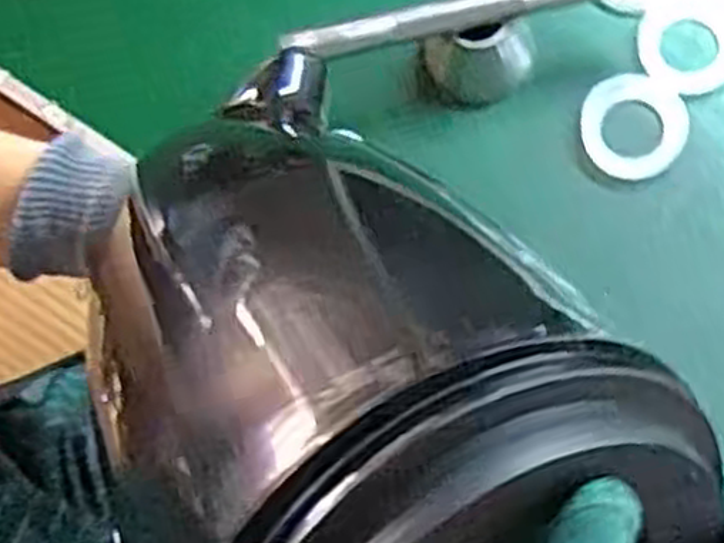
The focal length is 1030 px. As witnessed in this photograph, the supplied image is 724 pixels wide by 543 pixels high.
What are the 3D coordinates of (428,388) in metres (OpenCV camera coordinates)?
(0.013, 0.021, 0.192)

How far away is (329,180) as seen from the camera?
32.9cm

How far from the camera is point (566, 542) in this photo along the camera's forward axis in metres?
0.189

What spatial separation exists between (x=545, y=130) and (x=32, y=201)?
29.4 cm

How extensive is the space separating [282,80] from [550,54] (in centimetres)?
27.6

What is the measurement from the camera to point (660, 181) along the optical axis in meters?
0.560

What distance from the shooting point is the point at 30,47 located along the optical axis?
84.5 centimetres

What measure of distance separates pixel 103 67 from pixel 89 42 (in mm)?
24

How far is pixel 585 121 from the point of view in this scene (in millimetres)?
567

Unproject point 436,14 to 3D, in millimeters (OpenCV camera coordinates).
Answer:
(39, -133, 531)

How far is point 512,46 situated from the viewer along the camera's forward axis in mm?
577

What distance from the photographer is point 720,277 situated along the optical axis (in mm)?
543

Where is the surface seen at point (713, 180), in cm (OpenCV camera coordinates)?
(19.6, -5.1, 55.4)

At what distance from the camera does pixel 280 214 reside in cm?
34.2

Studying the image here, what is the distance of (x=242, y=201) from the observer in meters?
0.339
